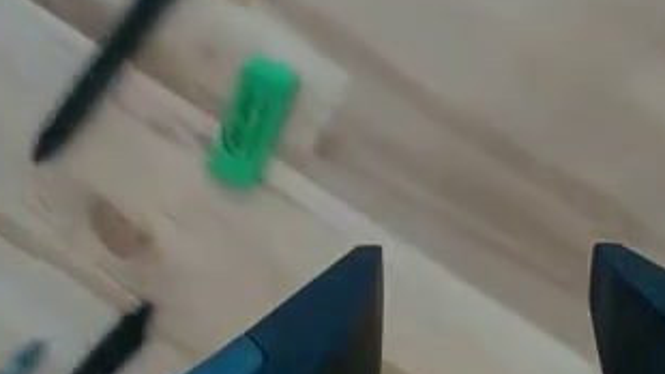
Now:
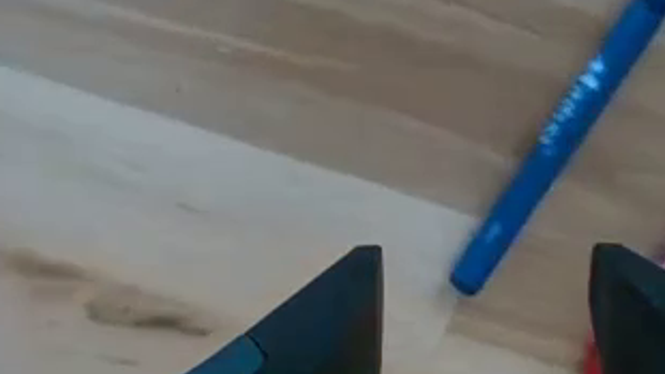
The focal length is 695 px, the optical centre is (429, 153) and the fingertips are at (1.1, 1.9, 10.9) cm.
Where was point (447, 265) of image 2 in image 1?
out of view
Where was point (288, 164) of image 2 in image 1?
[511, 317]
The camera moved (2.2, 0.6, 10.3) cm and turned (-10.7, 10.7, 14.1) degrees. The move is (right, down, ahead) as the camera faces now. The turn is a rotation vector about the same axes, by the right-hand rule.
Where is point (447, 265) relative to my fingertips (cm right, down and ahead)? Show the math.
In image 1: out of view, so can't triangulate
Depth ~ 16.6 cm
Right of the camera = (x - centre x) * depth / focal length = (447 - 429) * 16.6 / 695 = 0.4 cm
Down from the camera = (y - centre y) * depth / focal length = (265 - 153) * 16.6 / 695 = 2.7 cm
From the fingertips = (right, down, depth) - fingertips = (0.4, 2.7, 16.6) - (1.1, 1.9, 10.9) = (-0.7, 0.8, 5.7) cm
Between the fingers? no
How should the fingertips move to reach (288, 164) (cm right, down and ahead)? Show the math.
In image 1: (511, 317)
Lens distortion: small
Without the rotation = (511, 317) rotated by (10.7, -10.7, -14.1) degrees = (402, 176)
Parallax in x = 402 - 288 = 114 px
Pixels from centre = 402 - 429 = -27 px
Depth = (focal length * move right - pixels from centre * move ahead) / parallax = (695 * 2.2 - (-27) * 10.3) / 114 = (1529 - (-278.1)) / 114 = 1807.1 / 114 = 15.9 cm
Right of the camera = (x - centre x) * depth / focal length = (288 - 429) * 15.9 / 695 = -3.2 cm
Down from the camera = (y - centre y) * depth / focal length = (164 - 153) * 15.9 / 695 = 0.3 cm
From the fingertips = (right, down, depth) - fingertips = (-3.2, 0.3, 15.9) - (1.1, 1.9, 10.9) = (-4.3, -1.6, 5.0) cm
Between the fingers? no
